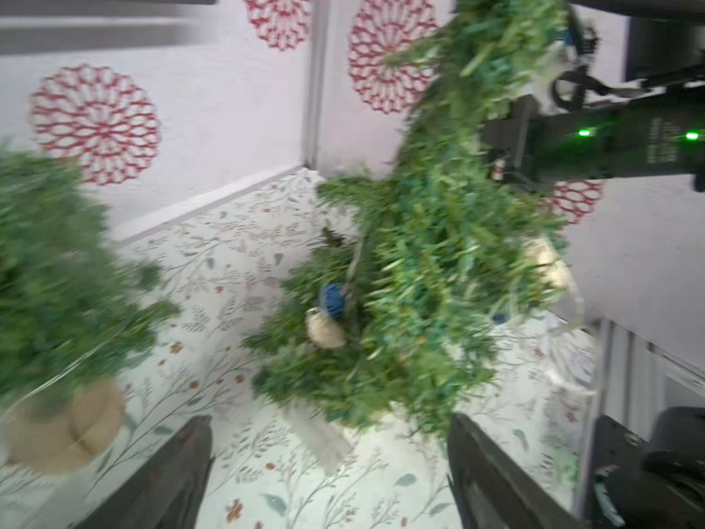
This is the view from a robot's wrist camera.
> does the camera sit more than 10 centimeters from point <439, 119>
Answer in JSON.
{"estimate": true}
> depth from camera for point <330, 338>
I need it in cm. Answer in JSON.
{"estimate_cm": 22.4}
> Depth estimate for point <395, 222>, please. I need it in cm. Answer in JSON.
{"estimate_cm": 19.8}
